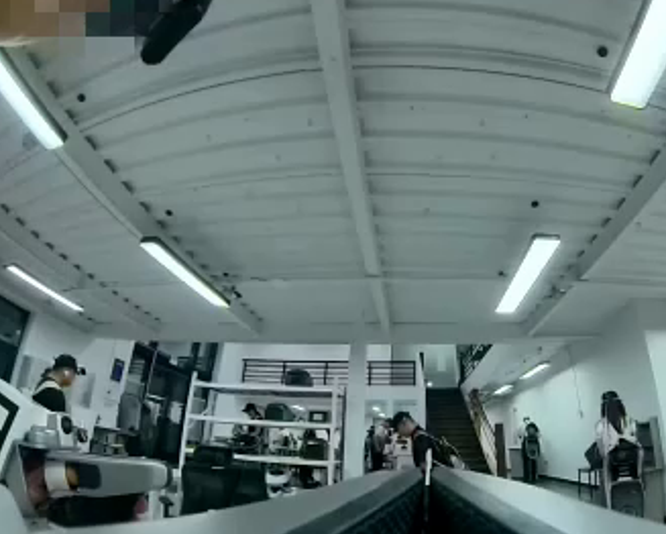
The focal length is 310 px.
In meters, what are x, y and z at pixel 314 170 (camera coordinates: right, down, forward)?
(-0.149, -0.710, 2.348)

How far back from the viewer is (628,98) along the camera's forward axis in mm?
939

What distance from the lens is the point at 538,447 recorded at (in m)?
4.793

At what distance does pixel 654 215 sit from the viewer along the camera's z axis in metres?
1.820

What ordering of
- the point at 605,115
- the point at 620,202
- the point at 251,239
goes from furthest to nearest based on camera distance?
the point at 251,239
the point at 620,202
the point at 605,115

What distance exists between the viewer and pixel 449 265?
3.090 meters

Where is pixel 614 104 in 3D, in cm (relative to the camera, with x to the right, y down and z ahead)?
(160.0, -111.7, 132.4)

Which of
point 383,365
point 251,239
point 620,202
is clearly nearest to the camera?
point 620,202

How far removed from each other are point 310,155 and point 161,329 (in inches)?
192.10

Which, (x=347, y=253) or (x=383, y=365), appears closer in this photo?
(x=347, y=253)

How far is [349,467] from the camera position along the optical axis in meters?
3.728

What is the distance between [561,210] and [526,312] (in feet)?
7.092

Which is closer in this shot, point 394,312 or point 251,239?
point 251,239

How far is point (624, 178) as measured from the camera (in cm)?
167.6

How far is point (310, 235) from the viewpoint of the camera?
3001mm

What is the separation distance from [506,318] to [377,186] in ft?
9.906

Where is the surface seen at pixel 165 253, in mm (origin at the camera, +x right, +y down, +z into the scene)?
(-1525, -152, 2869)

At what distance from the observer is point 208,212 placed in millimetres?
2901

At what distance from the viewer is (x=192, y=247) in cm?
338.7

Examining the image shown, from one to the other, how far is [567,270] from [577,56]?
7.670ft

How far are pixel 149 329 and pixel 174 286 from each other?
82.58 inches

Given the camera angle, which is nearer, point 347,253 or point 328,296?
point 347,253

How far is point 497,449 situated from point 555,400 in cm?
159.5
